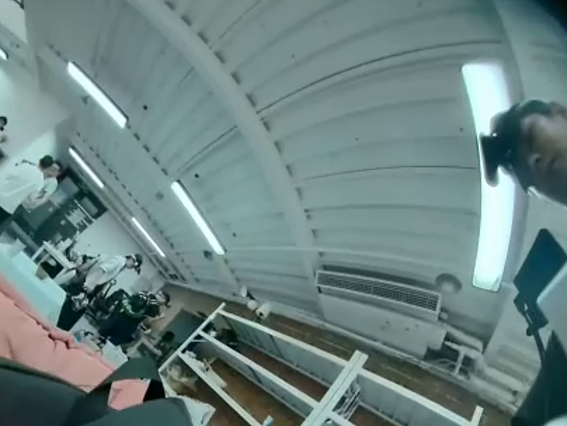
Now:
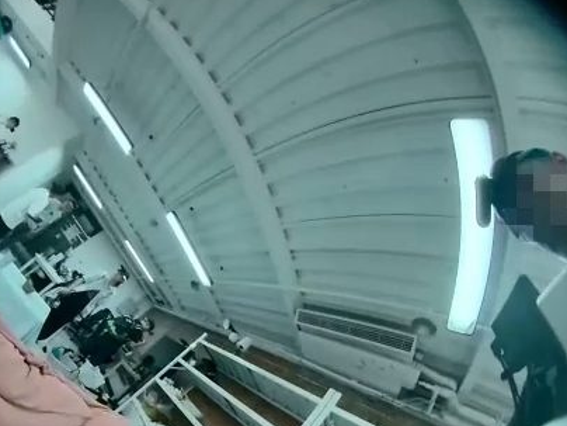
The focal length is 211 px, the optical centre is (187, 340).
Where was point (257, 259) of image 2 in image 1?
[271, 222]
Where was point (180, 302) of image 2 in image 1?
[194, 275]
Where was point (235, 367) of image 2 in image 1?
[256, 335]
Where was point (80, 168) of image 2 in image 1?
[76, 149]
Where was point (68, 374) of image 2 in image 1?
[91, 356]
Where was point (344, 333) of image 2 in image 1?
[367, 293]
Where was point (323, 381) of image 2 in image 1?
[347, 344]
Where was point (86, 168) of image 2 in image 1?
[81, 149]
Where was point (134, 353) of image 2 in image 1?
[152, 330]
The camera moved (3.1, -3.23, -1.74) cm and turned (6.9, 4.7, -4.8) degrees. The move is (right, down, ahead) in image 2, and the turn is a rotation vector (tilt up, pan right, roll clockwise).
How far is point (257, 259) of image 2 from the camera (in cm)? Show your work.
Same point in image 1: (271, 222)
Lens distortion: too large to triangulate
Depth by eye ≈ 258.1 cm
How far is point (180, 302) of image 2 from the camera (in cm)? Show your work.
Same point in image 1: (194, 275)
Lens distortion: small
Without the rotation = (194, 275) rotated by (-6.9, -4.7, 4.8) degrees = (181, 302)
Shift in x = 181 - 180 = 1 px, too small to triangulate
Depth by eye ≈ 517.3 cm
